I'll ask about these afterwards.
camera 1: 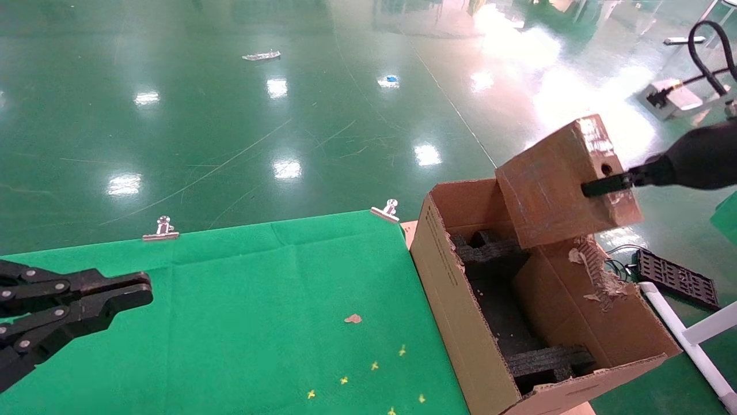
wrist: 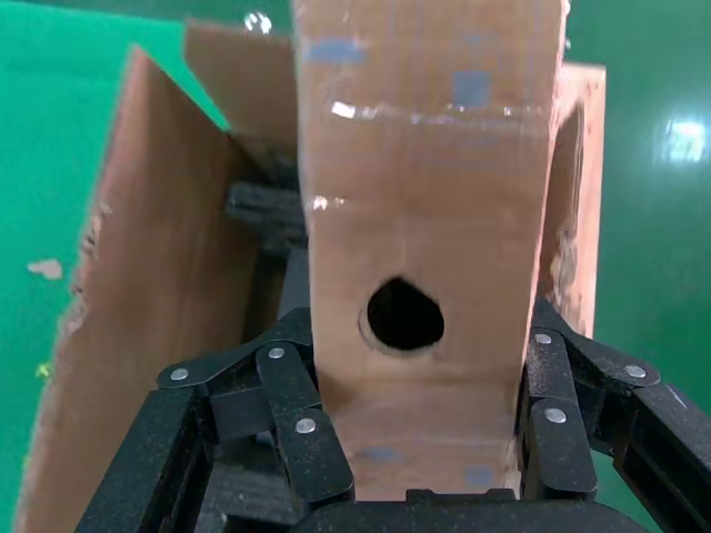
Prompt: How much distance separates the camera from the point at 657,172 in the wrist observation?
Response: about 50.1 centimeters

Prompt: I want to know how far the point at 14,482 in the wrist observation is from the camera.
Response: about 51.4 centimeters

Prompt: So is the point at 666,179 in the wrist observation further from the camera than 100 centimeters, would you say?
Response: no

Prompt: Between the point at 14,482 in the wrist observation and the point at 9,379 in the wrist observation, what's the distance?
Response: about 10.3 centimeters

